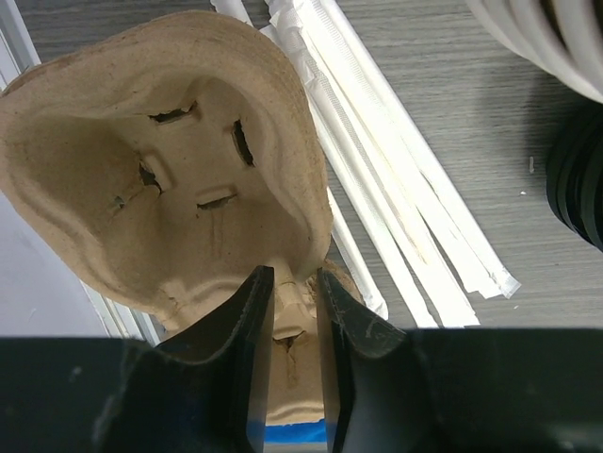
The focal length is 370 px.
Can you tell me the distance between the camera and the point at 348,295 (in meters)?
0.108

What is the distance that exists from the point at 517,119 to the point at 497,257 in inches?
3.68

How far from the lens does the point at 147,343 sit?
34mm

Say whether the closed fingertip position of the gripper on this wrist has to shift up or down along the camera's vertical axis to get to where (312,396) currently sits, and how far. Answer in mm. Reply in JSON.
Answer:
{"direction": "down", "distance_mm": 81}

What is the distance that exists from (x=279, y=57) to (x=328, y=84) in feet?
0.174

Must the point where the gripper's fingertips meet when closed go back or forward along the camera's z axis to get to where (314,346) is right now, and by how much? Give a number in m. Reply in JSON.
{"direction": "forward", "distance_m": 0.081}

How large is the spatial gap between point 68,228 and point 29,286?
15.5 centimetres

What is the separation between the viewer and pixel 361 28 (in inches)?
6.34

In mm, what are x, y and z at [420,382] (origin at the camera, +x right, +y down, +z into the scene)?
(10, 13, 32)

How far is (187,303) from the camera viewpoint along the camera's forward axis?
0.521 ft

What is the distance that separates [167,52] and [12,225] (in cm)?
19.5

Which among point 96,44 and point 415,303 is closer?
point 96,44

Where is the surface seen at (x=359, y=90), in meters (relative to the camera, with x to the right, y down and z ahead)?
(0.026, -0.063, 0.168)

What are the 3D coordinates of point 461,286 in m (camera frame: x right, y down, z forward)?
(0.111, 0.040, 0.257)

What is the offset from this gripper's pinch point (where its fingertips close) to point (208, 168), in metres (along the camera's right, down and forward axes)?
(-0.038, -0.045, 0.016)

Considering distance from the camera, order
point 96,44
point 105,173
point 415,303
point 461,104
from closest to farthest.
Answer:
point 96,44 → point 105,173 → point 461,104 → point 415,303

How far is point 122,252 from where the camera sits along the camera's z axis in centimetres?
14.8

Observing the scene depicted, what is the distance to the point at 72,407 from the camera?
0.099 feet

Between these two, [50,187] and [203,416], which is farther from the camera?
[50,187]

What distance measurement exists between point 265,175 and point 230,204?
2.03 inches

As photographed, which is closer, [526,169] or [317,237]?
[317,237]

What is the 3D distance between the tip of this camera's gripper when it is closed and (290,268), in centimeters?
0.3

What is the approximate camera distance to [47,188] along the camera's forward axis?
0.124 metres

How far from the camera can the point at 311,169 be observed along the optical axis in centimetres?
12.0

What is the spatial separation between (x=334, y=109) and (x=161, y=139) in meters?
0.078

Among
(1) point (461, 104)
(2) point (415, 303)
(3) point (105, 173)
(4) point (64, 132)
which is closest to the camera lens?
(4) point (64, 132)

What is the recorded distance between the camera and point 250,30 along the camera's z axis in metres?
0.108
